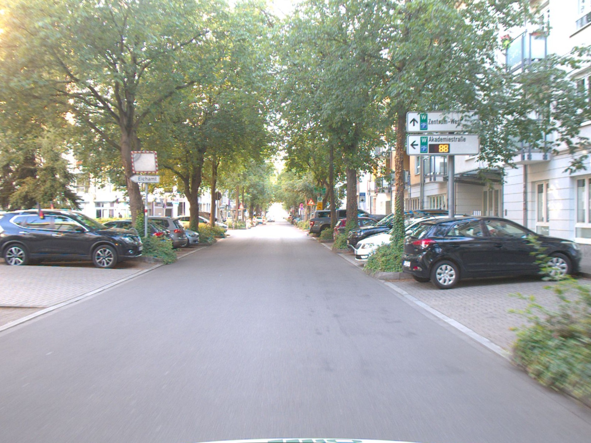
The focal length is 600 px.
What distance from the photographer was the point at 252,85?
21.4 meters

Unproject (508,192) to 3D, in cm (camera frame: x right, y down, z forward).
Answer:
(866, -113, 2438)

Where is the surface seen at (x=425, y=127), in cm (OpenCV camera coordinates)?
(333, -230, 1530)

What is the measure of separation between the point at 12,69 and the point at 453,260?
12.0 metres

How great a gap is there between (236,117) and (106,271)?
45.9 ft

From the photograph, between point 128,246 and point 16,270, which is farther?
point 128,246

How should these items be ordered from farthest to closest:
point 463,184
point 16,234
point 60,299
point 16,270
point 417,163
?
point 417,163 → point 463,184 → point 16,234 → point 16,270 → point 60,299

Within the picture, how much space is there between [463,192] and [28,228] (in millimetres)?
21395

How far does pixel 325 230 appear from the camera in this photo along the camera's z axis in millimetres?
38039

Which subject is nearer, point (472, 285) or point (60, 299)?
point (60, 299)

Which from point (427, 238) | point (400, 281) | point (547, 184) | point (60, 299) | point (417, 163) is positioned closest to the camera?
point (60, 299)

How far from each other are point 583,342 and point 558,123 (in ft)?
32.6

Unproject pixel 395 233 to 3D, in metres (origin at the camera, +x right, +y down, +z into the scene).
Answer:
(2.81, 0.33, 16.91)

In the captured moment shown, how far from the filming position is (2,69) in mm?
14263

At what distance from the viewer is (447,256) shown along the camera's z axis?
42.8ft

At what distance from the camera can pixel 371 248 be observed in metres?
19.2

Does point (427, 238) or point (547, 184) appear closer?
point (427, 238)

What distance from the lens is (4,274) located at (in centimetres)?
1575

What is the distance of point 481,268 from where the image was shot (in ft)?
43.0

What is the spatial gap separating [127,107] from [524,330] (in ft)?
56.6

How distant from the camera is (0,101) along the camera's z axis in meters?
16.4

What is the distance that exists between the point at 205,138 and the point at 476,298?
66.8 feet

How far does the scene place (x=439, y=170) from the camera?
108 ft
